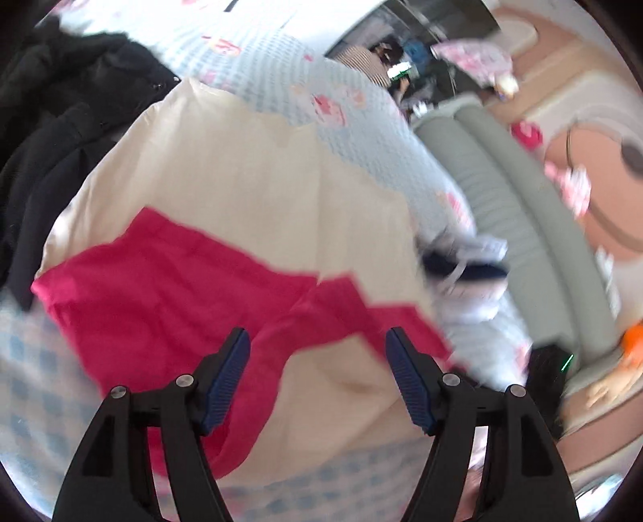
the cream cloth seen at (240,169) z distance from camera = 26.7cm
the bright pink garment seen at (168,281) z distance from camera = 15.9cm
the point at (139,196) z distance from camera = 16.6cm
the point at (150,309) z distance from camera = 13.9cm
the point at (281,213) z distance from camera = 27.7cm
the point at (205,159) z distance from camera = 23.7cm
